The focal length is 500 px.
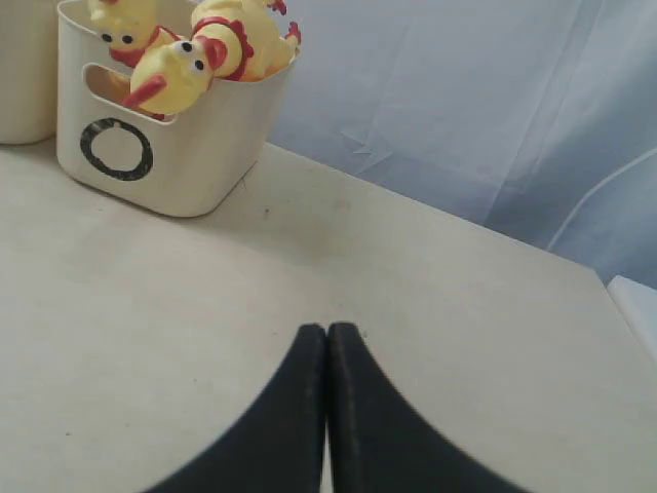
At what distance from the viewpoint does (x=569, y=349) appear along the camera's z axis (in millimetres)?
511

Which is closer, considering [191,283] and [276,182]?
[191,283]

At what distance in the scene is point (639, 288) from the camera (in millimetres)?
668

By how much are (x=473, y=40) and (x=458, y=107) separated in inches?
3.64

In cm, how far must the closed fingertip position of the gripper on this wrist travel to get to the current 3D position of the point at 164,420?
22.0

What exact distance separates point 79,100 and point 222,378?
25.7cm

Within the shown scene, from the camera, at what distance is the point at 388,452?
0.07 meters

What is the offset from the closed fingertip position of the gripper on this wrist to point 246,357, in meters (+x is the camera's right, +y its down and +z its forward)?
(-0.056, 0.063, 0.241)

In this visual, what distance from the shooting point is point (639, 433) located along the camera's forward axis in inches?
17.21

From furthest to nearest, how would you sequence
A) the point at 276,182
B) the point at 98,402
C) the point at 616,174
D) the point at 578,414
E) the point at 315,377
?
1. the point at 616,174
2. the point at 276,182
3. the point at 578,414
4. the point at 98,402
5. the point at 315,377

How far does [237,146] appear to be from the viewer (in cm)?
46.7

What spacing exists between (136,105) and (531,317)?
0.44 metres

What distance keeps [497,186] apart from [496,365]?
0.39 m

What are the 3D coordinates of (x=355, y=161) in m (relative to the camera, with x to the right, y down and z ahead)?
(0.047, -0.103, 0.819)

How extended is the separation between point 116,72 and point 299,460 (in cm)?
39.7

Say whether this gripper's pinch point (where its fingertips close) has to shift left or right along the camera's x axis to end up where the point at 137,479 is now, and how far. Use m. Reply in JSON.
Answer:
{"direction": "left", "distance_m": 0.099}

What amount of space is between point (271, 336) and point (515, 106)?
1.709 ft

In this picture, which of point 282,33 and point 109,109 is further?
point 282,33

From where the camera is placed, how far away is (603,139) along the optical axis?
2.332 feet

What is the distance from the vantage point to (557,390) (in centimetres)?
44.9

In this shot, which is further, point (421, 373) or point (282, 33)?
point (282, 33)

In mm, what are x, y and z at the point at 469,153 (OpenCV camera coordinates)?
(216, -108, 767)

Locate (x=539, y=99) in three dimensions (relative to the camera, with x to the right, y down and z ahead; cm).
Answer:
(29.5, -17.5, 70.8)

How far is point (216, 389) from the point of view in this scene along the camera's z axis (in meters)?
0.33

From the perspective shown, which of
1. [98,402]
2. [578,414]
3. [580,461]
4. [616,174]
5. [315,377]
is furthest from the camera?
[616,174]

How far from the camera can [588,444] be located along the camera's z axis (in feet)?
1.33

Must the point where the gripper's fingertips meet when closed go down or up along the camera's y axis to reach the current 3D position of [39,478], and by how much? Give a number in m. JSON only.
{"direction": "down", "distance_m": 0.093}
